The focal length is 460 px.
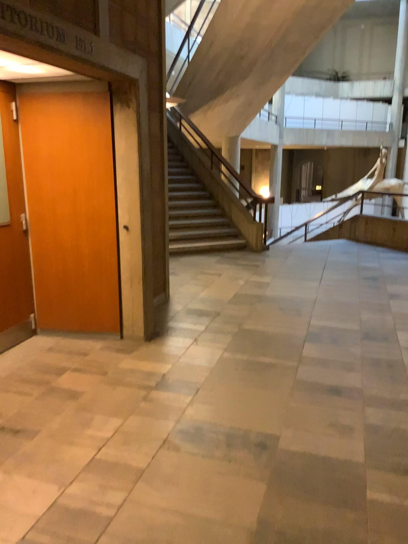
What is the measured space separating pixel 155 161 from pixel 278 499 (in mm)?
2657

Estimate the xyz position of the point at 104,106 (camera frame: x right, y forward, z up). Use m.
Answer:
(-0.76, 3.52, 1.23)

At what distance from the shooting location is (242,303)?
16.3 feet

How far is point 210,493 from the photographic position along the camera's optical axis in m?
2.14

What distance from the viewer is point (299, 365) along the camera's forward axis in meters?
3.51

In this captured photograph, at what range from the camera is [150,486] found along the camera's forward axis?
2.19 meters

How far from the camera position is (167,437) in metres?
2.58

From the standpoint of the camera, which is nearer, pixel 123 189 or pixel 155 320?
pixel 123 189

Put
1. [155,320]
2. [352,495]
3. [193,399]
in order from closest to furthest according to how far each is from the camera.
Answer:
1. [352,495]
2. [193,399]
3. [155,320]

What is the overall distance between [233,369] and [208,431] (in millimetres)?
835

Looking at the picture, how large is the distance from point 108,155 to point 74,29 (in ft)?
3.56

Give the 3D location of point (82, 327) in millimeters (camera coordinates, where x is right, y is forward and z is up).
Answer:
(-1042, 3953, -531)

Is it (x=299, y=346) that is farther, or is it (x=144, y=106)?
(x=299, y=346)

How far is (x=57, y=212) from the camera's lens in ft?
12.3

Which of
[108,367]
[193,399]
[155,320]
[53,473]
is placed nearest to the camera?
[53,473]

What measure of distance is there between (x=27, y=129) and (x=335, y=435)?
313 centimetres

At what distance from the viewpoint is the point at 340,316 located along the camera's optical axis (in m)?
4.59

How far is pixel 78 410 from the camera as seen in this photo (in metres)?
2.87

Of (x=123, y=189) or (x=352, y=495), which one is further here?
(x=123, y=189)

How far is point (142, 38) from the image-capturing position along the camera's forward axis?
409 centimetres

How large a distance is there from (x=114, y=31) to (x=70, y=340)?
259 cm

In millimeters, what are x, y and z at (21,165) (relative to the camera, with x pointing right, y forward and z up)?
(-1462, 3666, 806)

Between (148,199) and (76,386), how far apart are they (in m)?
1.56
